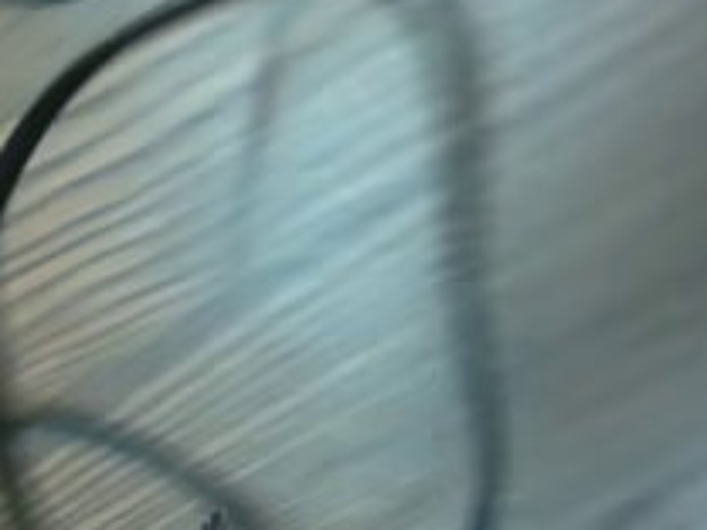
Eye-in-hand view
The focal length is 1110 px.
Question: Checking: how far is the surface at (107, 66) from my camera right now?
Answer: 11.1 inches.

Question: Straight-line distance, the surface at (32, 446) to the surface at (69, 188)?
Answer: 3.0 inches.

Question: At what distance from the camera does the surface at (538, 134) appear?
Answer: 10.7 inches.

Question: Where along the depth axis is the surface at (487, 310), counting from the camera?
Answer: 11.0 inches.

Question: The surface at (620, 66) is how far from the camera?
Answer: 10.5 inches.

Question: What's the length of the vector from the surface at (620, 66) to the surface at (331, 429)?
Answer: 4.4 inches.

